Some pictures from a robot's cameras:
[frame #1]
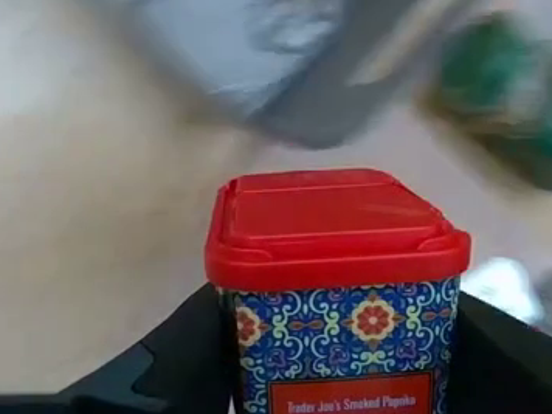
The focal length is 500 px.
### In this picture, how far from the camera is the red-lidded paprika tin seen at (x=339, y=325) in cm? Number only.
8.4

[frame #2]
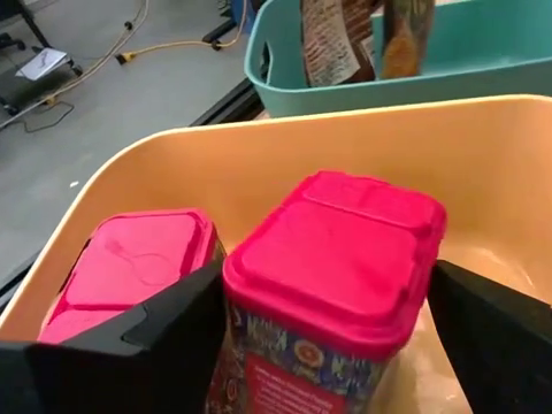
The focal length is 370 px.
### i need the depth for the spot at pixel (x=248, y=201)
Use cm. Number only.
20.2

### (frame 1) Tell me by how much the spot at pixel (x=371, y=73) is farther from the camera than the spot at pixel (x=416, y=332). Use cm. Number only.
14.7

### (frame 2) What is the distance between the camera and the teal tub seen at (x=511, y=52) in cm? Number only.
27.5

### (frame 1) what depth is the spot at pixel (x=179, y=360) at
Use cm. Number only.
6.9

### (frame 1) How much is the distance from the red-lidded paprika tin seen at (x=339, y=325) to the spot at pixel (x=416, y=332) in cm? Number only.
1.3

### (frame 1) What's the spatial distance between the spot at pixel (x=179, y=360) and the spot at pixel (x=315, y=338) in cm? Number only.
2.6

